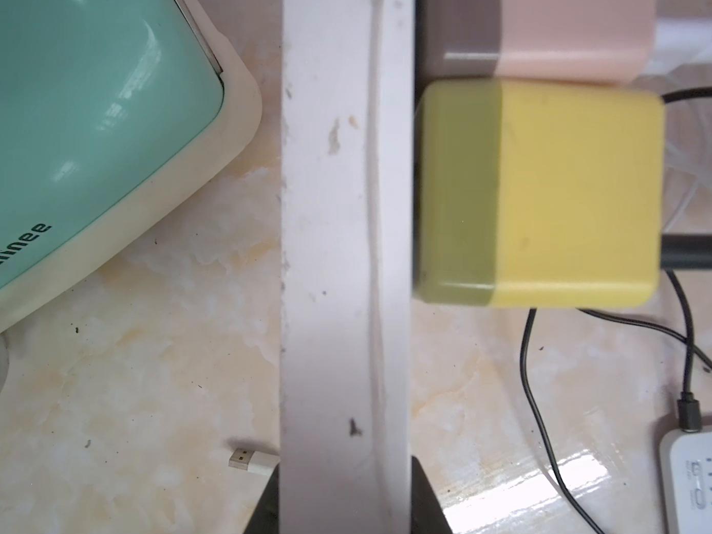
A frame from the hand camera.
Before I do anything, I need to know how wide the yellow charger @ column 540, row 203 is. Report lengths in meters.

Roughly 0.044 meters

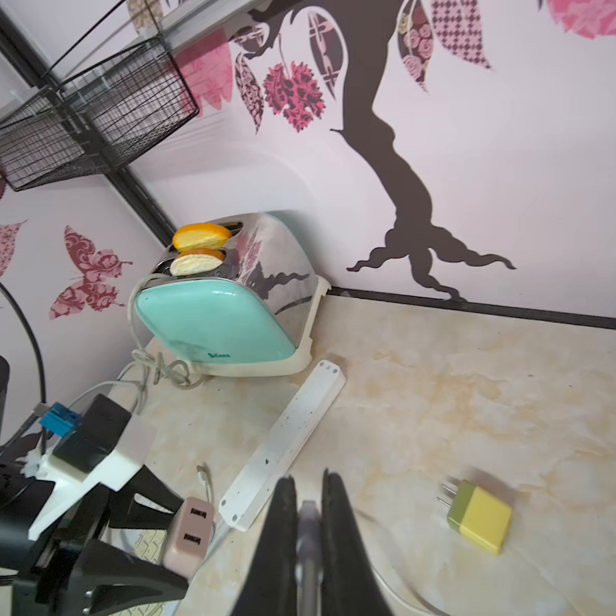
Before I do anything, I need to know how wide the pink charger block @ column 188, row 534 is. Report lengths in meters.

Roughly 0.031 meters

